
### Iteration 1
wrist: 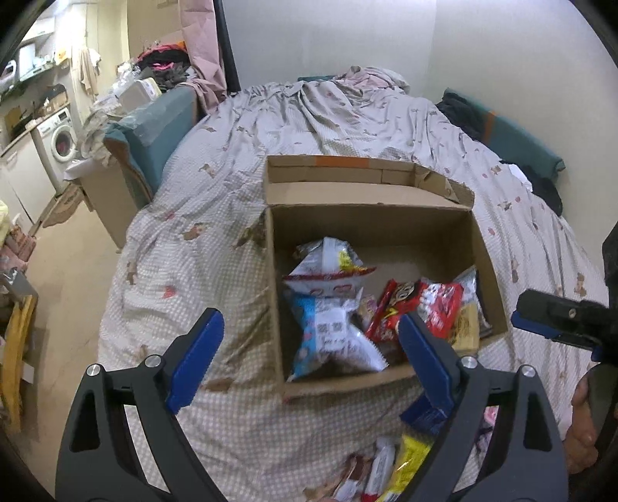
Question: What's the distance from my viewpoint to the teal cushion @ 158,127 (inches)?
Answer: 15.1

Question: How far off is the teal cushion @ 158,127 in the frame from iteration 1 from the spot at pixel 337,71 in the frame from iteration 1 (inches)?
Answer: 53.2


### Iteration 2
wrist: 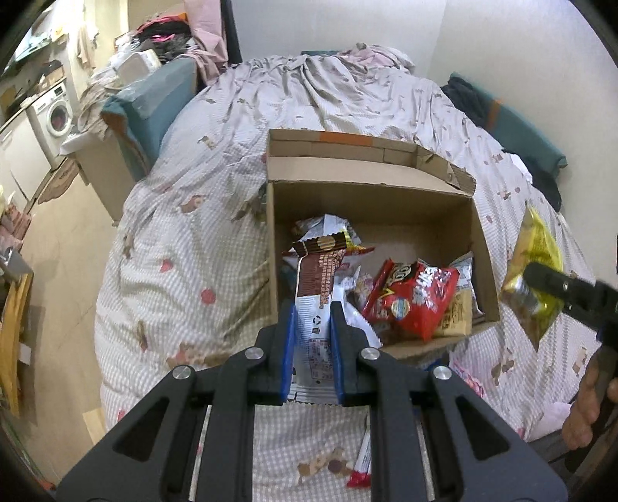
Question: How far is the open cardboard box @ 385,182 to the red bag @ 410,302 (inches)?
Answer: 5.5

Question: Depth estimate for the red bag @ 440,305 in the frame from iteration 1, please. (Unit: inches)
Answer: 9.3

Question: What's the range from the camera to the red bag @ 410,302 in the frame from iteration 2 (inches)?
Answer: 9.8

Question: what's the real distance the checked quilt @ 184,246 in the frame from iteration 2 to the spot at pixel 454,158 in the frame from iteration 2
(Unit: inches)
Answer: 27.6

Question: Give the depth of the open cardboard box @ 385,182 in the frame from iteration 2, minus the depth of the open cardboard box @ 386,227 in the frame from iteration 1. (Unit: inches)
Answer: -1.9

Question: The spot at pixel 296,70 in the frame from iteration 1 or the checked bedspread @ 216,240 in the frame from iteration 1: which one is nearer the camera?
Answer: checked bedspread @ 216,240 in the frame from iteration 1

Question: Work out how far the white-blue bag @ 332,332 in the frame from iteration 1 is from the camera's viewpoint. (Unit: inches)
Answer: 8.6

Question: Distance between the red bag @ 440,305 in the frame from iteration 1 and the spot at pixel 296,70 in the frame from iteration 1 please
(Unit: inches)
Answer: 61.4

